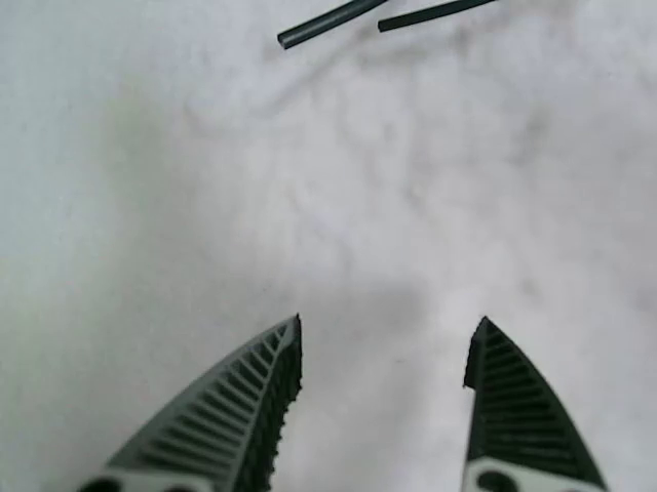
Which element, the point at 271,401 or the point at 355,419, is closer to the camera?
the point at 271,401

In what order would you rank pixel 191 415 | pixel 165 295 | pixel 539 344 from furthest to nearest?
1. pixel 165 295
2. pixel 539 344
3. pixel 191 415

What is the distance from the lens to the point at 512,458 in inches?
3.13

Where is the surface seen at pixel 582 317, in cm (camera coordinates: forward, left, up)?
(13.4, -7.3, -2.0)

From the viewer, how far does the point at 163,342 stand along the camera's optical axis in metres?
0.162

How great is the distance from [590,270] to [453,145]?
0.054 m

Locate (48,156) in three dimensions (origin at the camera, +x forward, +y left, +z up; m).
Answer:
(0.178, 0.107, 0.035)

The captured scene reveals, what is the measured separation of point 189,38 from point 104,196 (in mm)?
65

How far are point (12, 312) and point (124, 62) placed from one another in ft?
0.339

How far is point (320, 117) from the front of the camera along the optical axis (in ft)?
0.509

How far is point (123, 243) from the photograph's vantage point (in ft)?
0.551

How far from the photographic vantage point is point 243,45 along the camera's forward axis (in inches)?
6.43

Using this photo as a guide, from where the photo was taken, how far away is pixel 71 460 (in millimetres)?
166

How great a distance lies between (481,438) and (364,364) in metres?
0.065

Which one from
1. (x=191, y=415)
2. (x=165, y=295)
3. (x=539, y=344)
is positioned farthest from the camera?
(x=165, y=295)

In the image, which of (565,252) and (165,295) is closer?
(565,252)

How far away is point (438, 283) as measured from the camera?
143 millimetres

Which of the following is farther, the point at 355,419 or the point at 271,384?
the point at 355,419

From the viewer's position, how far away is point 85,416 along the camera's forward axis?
0.545 ft

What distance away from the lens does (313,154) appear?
0.507ft

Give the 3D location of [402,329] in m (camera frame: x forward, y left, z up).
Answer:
(0.144, -0.023, -0.026)

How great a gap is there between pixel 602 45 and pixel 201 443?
151mm

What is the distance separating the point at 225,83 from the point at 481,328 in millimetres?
118
